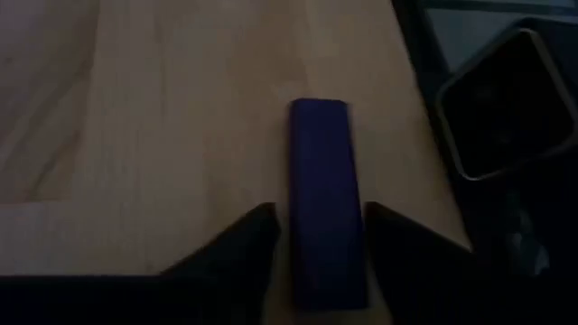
camera depth of the point at [234, 150]: 96 millimetres.
nearer the camera, the point at [442, 193] or the point at [404, 42]: The point at [442, 193].
the point at [375, 291] distance from lens: 92 millimetres.
the point at [399, 216] depth from viewpoint: 90 millimetres.
the point at [445, 220] depth from viewpoint: 97 millimetres.
the point at [320, 224] depth value: 86 millimetres.
distance from the point at [442, 193] to the point at [399, 216]: 22 millimetres.
